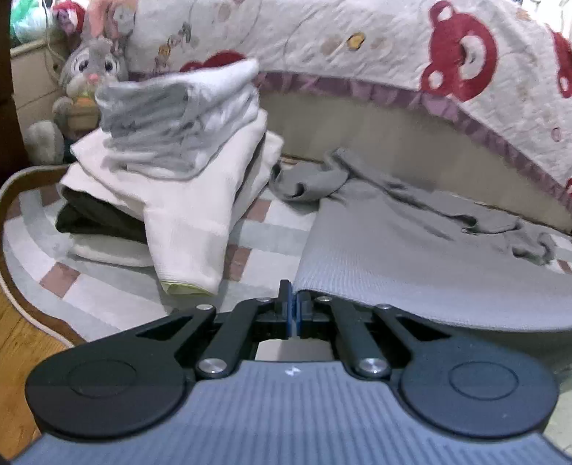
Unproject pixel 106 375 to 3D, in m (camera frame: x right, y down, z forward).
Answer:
(-0.047, 0.038, 0.053)

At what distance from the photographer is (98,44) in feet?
1.65

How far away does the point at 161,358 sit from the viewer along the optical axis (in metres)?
0.07

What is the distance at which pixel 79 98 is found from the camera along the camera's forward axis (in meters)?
0.51

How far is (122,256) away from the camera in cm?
35.5

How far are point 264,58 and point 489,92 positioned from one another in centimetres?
57.8

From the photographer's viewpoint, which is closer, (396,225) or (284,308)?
(284,308)

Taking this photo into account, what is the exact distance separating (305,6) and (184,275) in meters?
0.63

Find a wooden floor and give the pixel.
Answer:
(17,344)

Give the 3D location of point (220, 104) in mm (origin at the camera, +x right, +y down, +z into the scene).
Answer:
(-91, -173, 337)

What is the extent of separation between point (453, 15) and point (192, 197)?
69.4 centimetres

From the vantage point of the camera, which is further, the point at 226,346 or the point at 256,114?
the point at 256,114

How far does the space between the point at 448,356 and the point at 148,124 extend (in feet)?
1.25

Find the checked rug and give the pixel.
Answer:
(116,286)

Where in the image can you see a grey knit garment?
(416,253)

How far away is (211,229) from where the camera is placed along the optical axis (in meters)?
0.31

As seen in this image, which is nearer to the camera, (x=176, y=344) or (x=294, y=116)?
(x=176, y=344)

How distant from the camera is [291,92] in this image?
0.61m

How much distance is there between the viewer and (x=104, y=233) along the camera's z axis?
0.35m

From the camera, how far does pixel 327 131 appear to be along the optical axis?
25.76 inches
